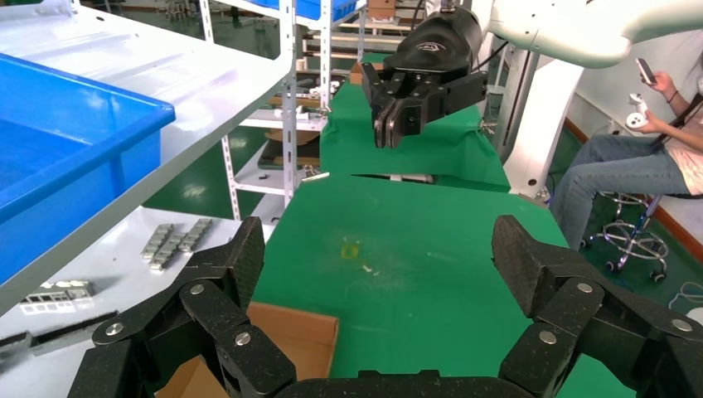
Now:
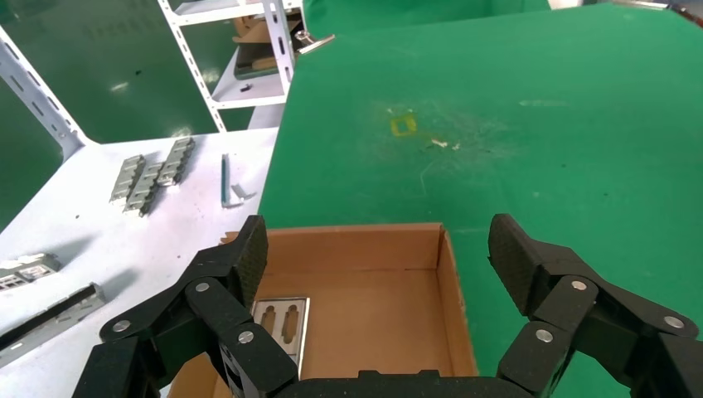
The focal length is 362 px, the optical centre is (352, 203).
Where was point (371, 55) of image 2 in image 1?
[348, 195]
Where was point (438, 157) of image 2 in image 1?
[362, 277]
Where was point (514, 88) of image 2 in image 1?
[428, 242]
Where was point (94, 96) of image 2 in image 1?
hidden
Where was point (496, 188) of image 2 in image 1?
[388, 306]
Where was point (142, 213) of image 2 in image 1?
[161, 267]
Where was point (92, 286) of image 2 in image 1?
[115, 312]
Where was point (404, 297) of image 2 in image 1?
[308, 358]
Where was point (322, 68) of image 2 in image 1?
[312, 197]
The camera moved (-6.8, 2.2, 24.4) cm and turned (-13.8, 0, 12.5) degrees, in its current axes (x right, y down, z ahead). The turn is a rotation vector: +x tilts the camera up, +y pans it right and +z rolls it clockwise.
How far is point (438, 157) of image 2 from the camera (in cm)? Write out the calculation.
Same point in image 1: (362, 277)
Lens distortion: small
Corrected for the turn = (362, 277) rotated by (13.8, 0, -12.5) degrees = (368, 186)
Shift in x = 368 - 438 = -70 px
Pixels from centre = 368 - 352 = 16 px
Depth = (focal length * move right - pixels from centre * move ahead) / shift = (362 * (-6.8) - 16 * 24.4) / (-70) = (-2461.6 - 390.4) / (-70) = -2852 / (-70) = 40.7 cm
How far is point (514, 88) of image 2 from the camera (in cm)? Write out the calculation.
Same point in image 1: (428, 242)
Lens distortion: small
Corrected for the turn = (428, 242) rotated by (13.8, 0, -12.5) degrees = (426, 137)
Shift in x = 426 - 514 = -88 px
Pixels from centre = 426 - 352 = 74 px
Depth = (focal length * move right - pixels from centre * move ahead) / shift = (362 * (-6.8) - 74 * 24.4) / (-88) = (-2461.6 - 1805.6) / (-88) = -4267.2 / (-88) = 48.5 cm
